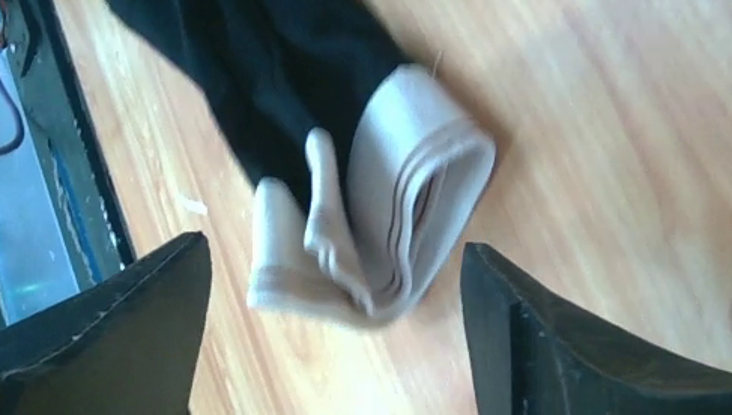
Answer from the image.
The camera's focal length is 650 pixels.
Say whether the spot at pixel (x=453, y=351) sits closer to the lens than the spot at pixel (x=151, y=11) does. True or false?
true
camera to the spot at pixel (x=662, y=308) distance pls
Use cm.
15.7cm
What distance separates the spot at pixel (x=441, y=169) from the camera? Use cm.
18.5cm
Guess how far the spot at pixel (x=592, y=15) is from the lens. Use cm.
15.3cm
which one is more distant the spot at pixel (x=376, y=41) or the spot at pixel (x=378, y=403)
the spot at pixel (x=378, y=403)
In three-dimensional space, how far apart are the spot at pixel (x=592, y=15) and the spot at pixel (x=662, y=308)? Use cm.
7.3cm
